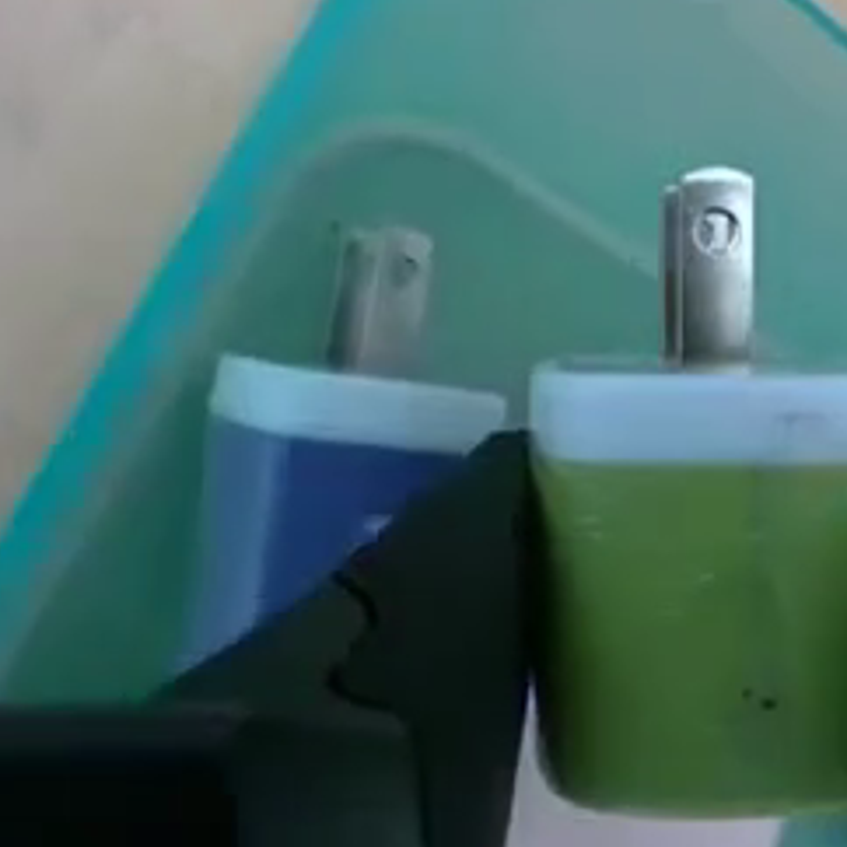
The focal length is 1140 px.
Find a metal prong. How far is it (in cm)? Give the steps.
Pixel: (383, 288)
Opposite edges: (339, 294), (425, 306)
Apparent size = sqrt((425 - 339)^2 + (306 - 294)^2) = 87 px
True size ≈ 1.1 cm
Depth = focal length * true size / apparent size = 1140 * 1.1 / 87 = 14.4 cm
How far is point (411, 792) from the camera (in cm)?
5.8
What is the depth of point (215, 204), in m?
0.142
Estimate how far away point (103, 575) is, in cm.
13.5
